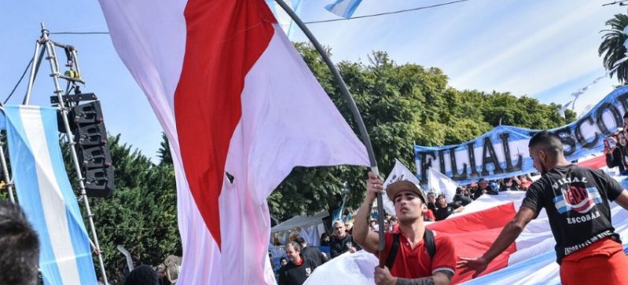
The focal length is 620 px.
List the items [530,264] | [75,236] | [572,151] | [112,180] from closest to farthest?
[530,264], [75,236], [112,180], [572,151]

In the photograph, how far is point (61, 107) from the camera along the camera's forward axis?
12.1 metres

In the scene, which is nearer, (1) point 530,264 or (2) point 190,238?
(2) point 190,238

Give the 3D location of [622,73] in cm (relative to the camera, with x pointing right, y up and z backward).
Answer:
(2737, 615, -5324)

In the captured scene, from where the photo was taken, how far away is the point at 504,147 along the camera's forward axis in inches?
704

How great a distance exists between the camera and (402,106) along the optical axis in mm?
33674

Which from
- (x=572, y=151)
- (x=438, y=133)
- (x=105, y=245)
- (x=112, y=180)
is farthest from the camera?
(x=438, y=133)

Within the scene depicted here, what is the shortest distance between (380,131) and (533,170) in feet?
49.0

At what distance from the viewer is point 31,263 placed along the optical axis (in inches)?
69.8

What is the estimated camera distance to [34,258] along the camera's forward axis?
180 cm

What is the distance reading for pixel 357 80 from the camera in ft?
113

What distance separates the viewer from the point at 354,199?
33.0 m

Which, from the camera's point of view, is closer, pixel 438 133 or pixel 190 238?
pixel 190 238

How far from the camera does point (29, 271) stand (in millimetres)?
1757

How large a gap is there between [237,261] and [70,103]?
10.1m

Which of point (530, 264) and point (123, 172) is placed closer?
point (530, 264)

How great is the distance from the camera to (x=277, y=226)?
1296 inches

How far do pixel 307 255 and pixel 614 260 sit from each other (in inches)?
246

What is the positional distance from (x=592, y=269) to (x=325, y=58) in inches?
84.5

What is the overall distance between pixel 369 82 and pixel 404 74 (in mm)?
5658

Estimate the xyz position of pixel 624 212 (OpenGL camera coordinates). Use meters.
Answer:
(4.24, -0.96, -8.20)

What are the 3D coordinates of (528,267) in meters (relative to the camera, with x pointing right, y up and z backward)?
(2.51, -1.46, -7.11)

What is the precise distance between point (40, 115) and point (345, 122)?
9.12 metres
